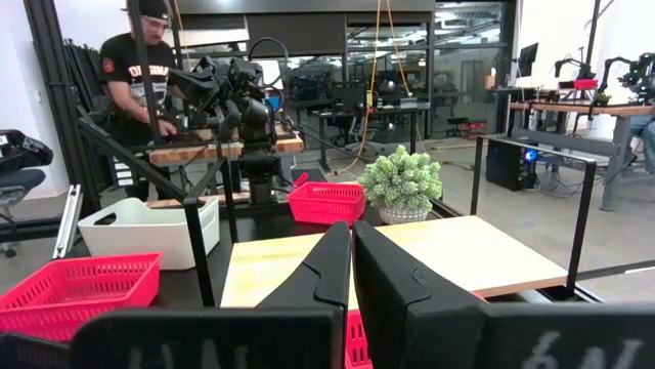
Looking at the gripper, is the black basket near (x=28, y=353) off to its left or its right?
Left
Does the hand have to go higher or lower in its camera image to point at the black basket near (x=28, y=353)?
Down
Give the along-axis distance from the fingertip plane to the black basket near (x=28, y=353). (in mm)
Approximately 177 mm
